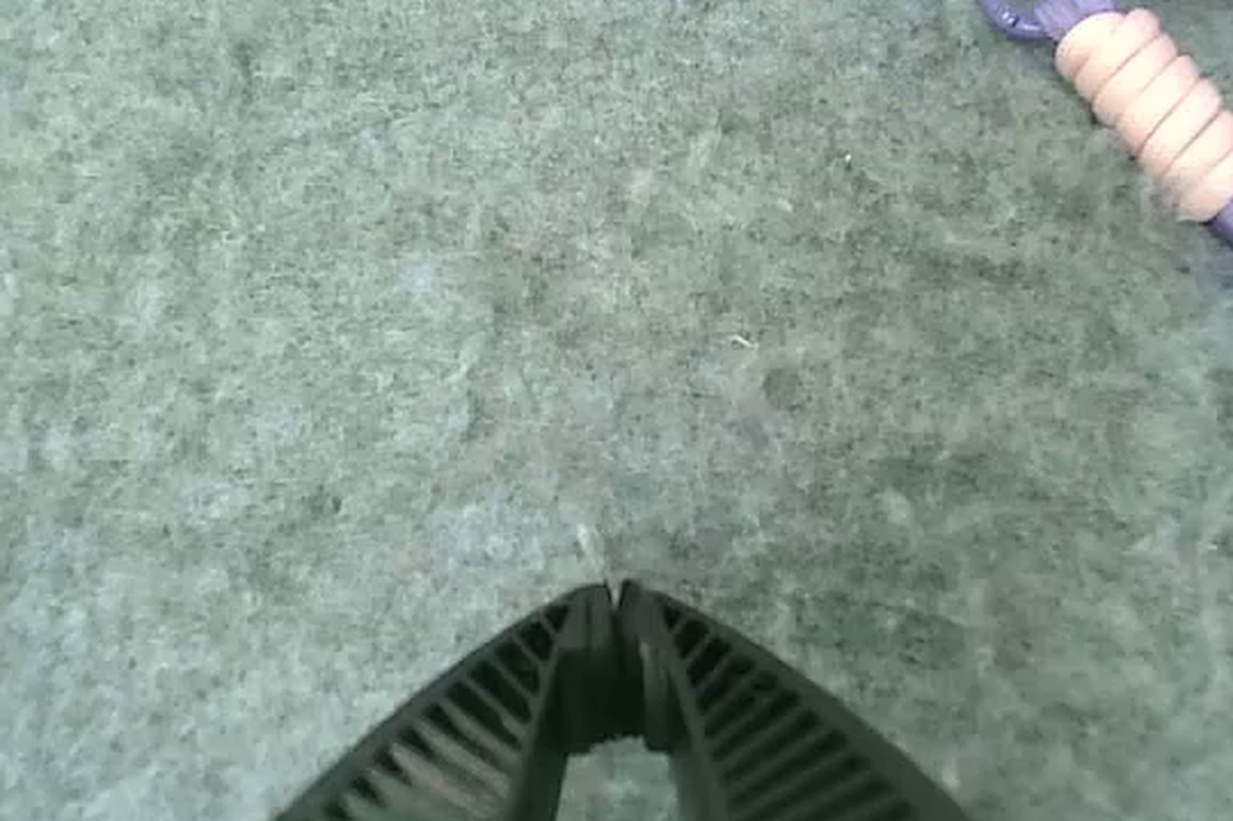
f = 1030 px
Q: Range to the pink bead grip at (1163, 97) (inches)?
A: 6.8
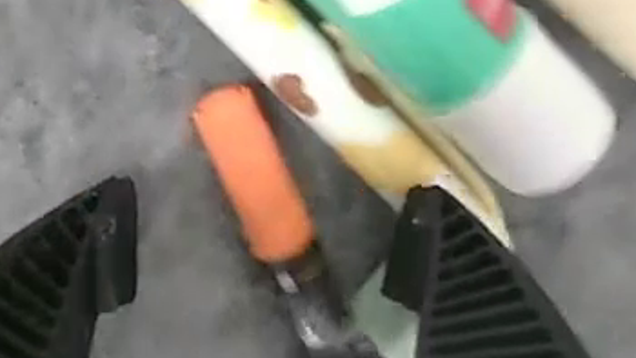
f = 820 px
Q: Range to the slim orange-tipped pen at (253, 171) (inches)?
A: 4.8
